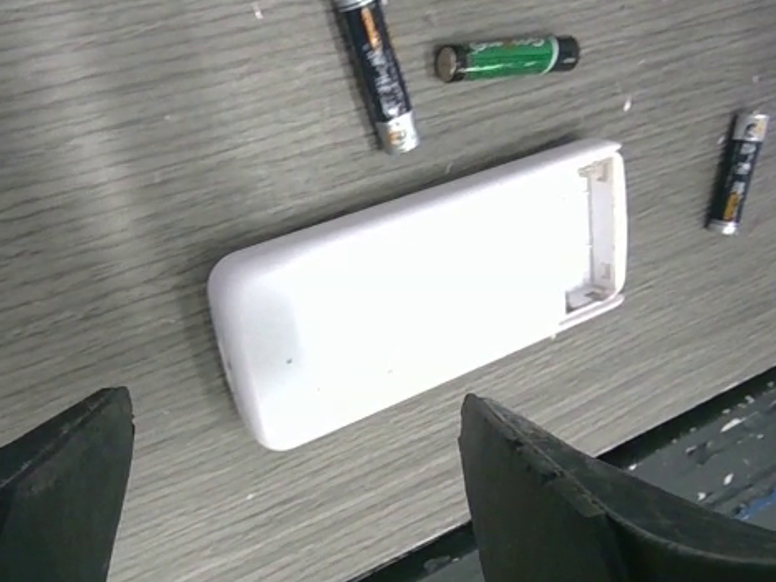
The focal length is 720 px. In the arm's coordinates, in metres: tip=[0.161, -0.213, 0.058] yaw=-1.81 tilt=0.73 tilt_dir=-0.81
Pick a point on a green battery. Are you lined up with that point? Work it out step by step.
Green battery: at (509, 57)
Where the gripper would land if lowered straight down: (237, 365)
Offset right in the picture ~ 0.081 m
Offset up in the picture ~ 0.074 m
Picture right, in the arm's axes = (cos(yaw), sin(yaw)) = (cos(-1.81), sin(-1.81)) = (-0.237, -0.972)
Picture up, in the arm's axes = (-sin(yaw), cos(yaw)) = (0.972, -0.237)
Move = offset right * picture right + offset up * picture up = 0.081 * (-0.237, -0.972) + 0.074 * (0.972, -0.237) = (0.053, -0.096) m
Goal = tip + move = (0.161, -0.213) + (0.053, -0.096) = (0.214, -0.309) m
Distance to move = sqrt(0.053**2 + (-0.096)**2) = 0.110 m
Lined up (within 0.02 m)? 0.110 >= 0.02, so no
